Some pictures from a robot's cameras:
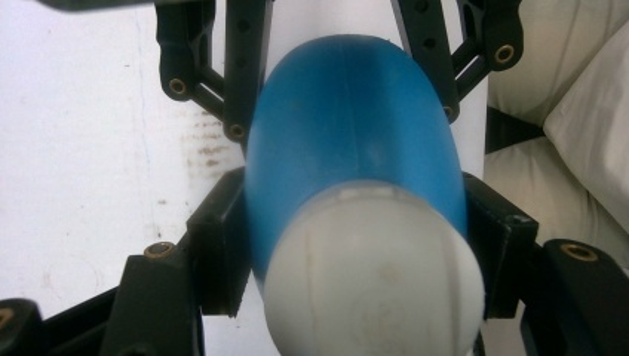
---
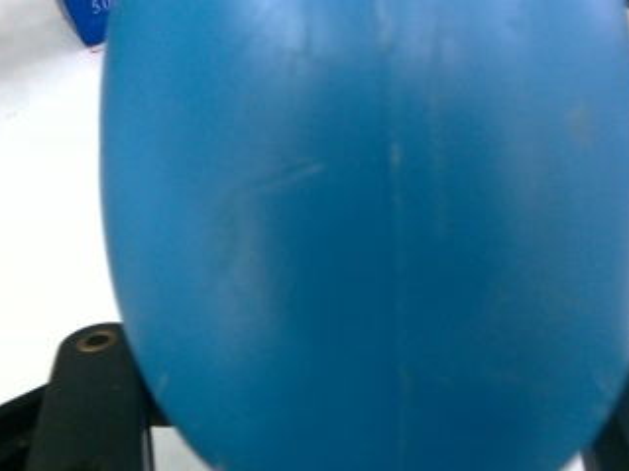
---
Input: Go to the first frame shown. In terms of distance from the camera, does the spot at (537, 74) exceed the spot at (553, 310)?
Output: Yes.
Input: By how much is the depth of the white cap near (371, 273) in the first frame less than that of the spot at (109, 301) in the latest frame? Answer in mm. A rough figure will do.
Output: 157
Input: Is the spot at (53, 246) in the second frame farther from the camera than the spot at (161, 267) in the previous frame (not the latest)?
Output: Yes.
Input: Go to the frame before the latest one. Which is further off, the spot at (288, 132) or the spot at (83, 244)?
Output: spot at (83, 244)
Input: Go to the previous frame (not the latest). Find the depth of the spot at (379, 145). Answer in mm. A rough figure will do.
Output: 71
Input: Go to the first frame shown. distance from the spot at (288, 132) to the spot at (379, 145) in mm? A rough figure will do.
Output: 22
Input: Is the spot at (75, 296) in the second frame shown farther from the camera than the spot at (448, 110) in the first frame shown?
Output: Yes.
